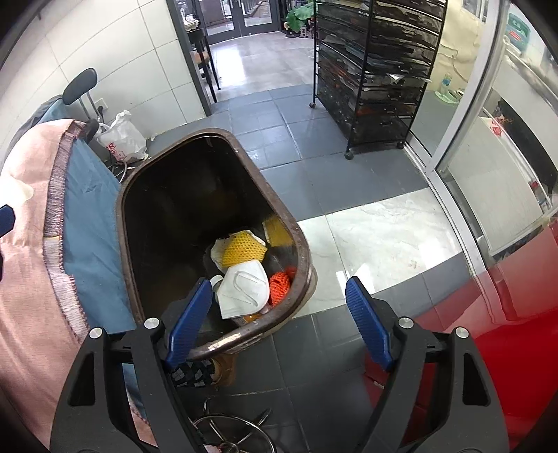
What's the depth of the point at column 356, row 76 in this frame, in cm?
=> 61.9 cm.
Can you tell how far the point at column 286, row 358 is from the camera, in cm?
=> 59.9 cm.
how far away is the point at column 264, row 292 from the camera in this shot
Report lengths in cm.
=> 42.5 cm.
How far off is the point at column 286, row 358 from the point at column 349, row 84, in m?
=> 1.032 m.
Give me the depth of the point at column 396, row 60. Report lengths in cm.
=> 50.3 cm.
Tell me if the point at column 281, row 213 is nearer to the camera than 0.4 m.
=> Yes.
